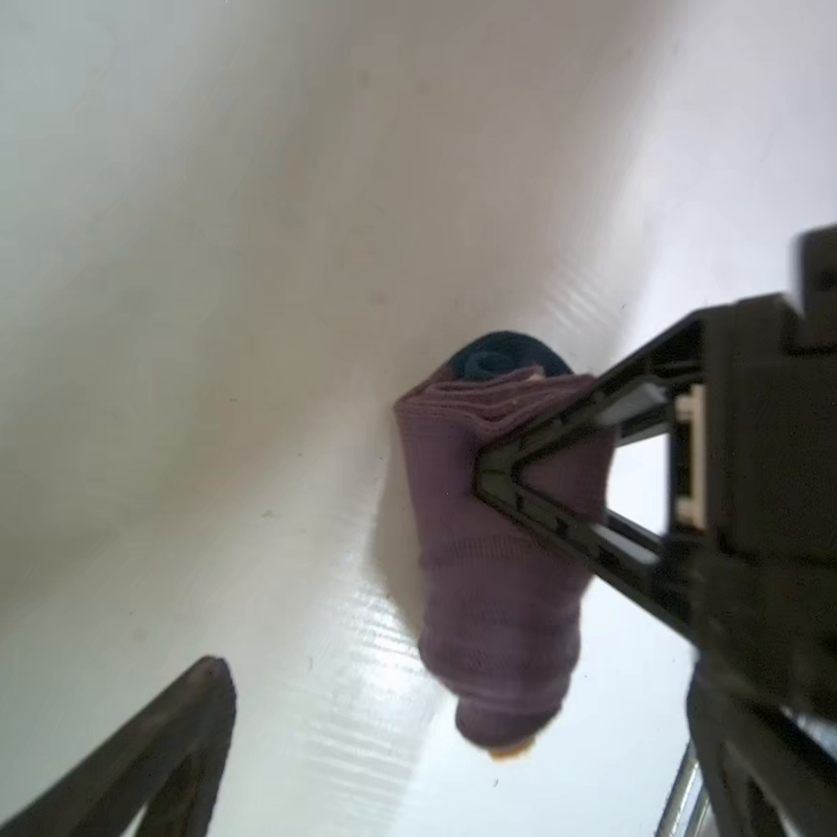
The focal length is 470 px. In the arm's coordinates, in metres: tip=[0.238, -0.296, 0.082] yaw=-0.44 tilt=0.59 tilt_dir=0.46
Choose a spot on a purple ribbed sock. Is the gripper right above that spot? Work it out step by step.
Purple ribbed sock: pixel (499, 646)
Where the gripper would land: (377, 574)
Gap right in the image ~ 0.023 m
Gap up in the image ~ -0.007 m
Image right, in the arm's axes = (cos(yaw), sin(yaw)) = (cos(-0.44), sin(-0.44)) = (0.905, -0.426)
Image up, in the arm's axes = (-sin(yaw), cos(yaw)) = (0.426, 0.905)
Move = gap right * image right + gap up * image up = 0.023 * (0.905, -0.426) + (-0.007) * (0.426, 0.905) = (0.018, -0.016) m
Goal = tip + move = (0.238, -0.296) + (0.018, -0.016) = (0.256, -0.312) m
Distance to move = sqrt(0.018**2 + (-0.016)**2) = 0.024 m
Lined up (within 0.02 m)? 0.024 >= 0.02, so no
